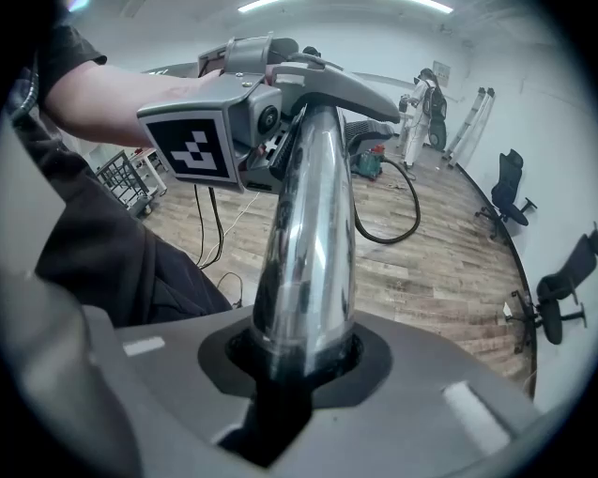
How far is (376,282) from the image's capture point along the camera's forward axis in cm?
87.5

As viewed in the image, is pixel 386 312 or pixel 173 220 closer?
pixel 386 312

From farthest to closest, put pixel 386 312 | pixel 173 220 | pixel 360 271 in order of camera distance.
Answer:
pixel 173 220 → pixel 360 271 → pixel 386 312

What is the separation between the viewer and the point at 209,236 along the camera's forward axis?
3.973 feet

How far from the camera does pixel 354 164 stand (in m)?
1.597

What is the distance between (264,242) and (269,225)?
7.01 inches

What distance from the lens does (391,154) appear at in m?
2.071

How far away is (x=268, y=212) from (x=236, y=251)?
47.0 centimetres

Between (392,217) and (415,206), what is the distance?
0.411 m

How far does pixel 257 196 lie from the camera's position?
1.488 metres

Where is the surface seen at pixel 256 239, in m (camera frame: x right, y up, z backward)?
(-0.350, -0.001, -1.155)

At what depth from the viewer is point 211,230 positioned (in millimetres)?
1250

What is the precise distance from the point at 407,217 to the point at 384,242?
47.3 cm

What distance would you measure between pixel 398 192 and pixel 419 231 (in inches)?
22.95

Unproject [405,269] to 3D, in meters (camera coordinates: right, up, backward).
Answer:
(0.778, -0.233, -0.897)

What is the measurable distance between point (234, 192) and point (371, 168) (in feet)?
5.445

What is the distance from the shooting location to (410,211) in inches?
48.32

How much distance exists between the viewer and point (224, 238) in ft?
3.887

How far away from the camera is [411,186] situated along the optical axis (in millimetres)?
1437

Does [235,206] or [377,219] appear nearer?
[377,219]

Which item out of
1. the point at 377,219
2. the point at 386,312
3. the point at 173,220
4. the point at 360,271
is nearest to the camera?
the point at 386,312

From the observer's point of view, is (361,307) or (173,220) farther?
(173,220)

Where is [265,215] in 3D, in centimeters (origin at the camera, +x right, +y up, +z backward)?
(-31.8, 22.1, -131.2)
